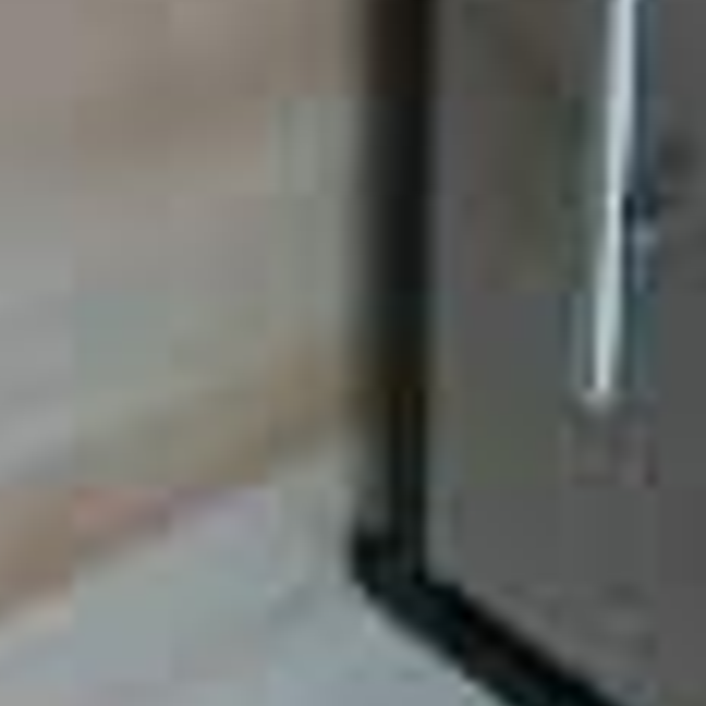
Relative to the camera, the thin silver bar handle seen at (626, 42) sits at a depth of 0.48 m.
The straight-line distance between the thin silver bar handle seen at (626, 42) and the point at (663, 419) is 0.09 m.
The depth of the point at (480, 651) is 0.57 m.
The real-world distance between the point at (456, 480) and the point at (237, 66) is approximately 0.14 m.
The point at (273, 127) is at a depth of 0.54 m.
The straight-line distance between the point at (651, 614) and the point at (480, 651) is 0.08 m.
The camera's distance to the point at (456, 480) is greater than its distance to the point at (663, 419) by 0.08 m.
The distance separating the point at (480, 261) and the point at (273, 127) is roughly 0.08 m.
